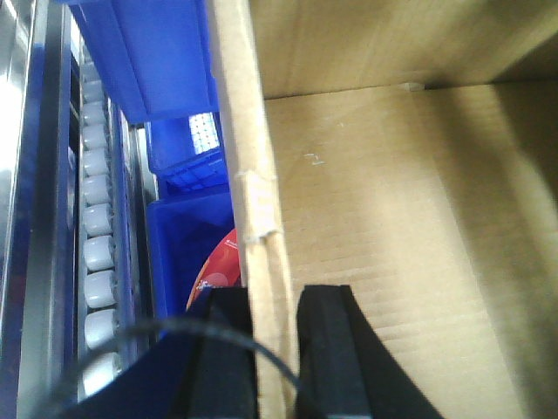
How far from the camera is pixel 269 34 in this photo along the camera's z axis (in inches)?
10.37

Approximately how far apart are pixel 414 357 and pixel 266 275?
0.22 metres

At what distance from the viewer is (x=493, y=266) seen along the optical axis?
1.003ft

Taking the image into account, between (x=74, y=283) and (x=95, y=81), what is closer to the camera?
(x=74, y=283)

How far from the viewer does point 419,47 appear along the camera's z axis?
301 mm

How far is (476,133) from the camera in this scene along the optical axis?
34.2 centimetres

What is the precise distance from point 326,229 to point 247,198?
0.709 ft

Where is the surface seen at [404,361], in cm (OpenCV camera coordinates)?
(8.5, 10.7, 27.4)

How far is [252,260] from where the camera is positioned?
0.303ft

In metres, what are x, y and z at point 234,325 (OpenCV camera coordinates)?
(-0.008, 0.029, 0.095)

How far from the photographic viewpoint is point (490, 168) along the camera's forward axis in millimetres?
332

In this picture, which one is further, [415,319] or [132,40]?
[132,40]

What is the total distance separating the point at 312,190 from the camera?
12.52 inches

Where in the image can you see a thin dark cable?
(173, 326)

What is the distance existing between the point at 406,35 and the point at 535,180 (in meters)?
0.17

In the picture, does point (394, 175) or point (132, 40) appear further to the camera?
point (132, 40)

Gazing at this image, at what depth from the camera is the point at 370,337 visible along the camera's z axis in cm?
8.9

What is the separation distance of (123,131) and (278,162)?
29.1 cm
